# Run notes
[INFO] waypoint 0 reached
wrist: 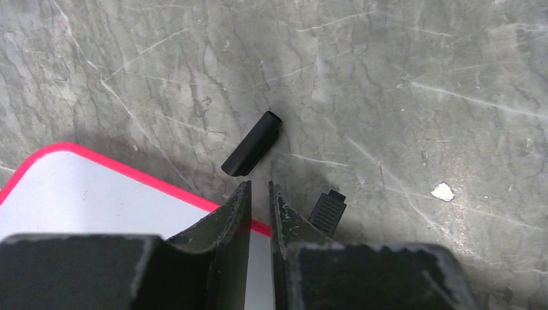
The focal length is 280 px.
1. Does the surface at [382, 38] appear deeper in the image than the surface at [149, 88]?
No
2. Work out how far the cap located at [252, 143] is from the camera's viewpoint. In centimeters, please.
15.0 cm
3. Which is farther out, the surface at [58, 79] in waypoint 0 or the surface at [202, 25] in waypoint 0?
The surface at [58, 79] in waypoint 0
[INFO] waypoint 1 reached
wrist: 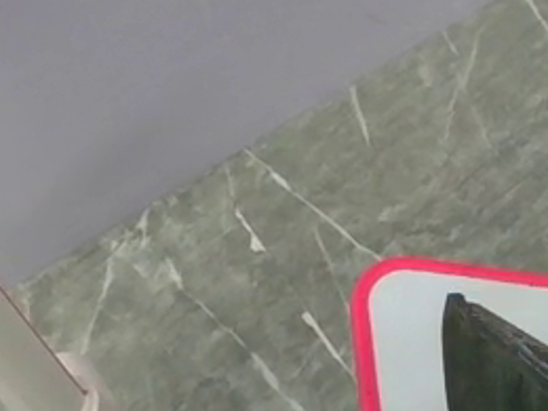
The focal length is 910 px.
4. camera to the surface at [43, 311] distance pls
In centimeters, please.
62.9 cm
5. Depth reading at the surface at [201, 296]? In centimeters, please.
59.3 cm
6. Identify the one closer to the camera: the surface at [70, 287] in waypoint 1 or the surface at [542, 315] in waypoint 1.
The surface at [542, 315] in waypoint 1
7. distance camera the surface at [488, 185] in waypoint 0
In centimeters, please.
13.7 cm
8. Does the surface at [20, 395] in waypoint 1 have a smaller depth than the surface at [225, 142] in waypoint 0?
No
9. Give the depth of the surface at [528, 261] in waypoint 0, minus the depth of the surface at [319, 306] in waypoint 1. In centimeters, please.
-41.8 cm
